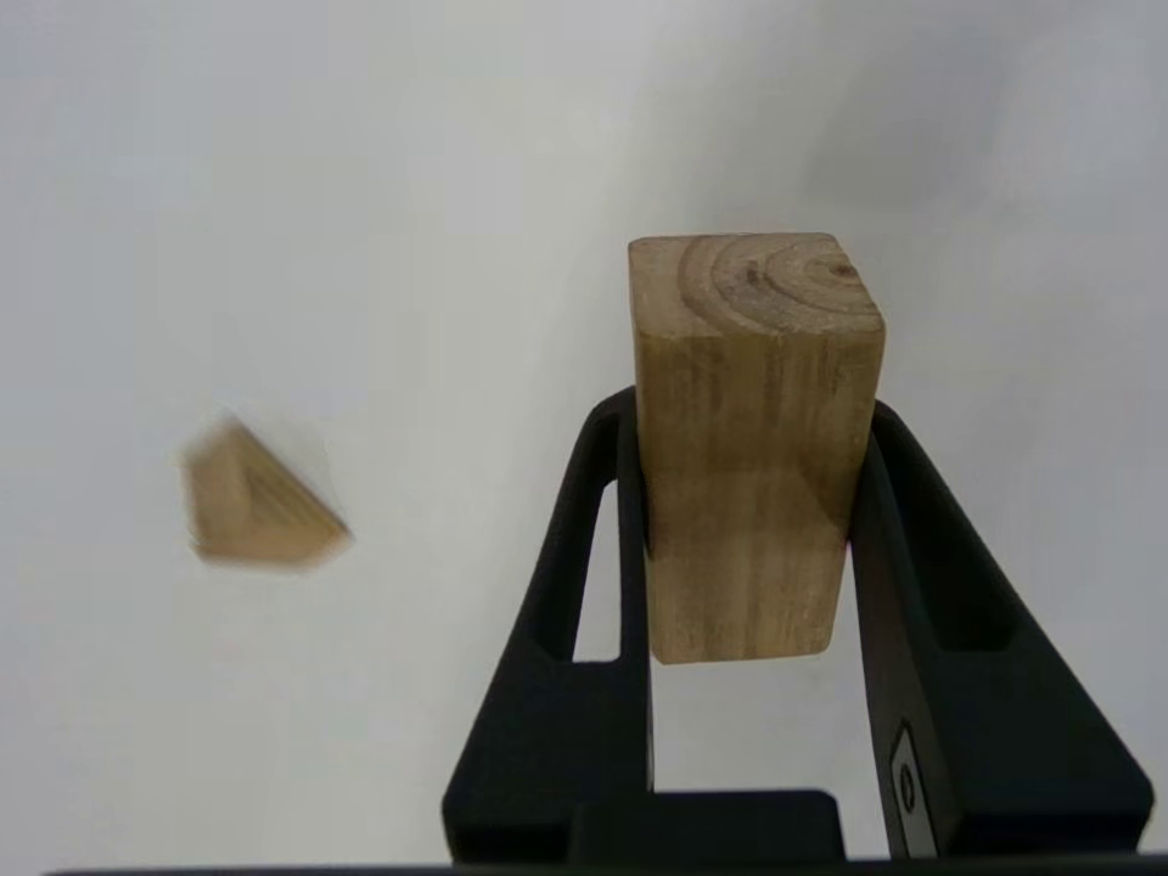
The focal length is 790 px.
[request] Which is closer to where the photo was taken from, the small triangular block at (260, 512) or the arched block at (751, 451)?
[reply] The arched block
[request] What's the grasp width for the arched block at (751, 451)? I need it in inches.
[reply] 1.1 inches
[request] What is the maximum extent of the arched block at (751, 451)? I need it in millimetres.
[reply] 63 millimetres
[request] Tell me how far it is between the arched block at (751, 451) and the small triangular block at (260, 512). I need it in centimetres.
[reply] 18.8 centimetres
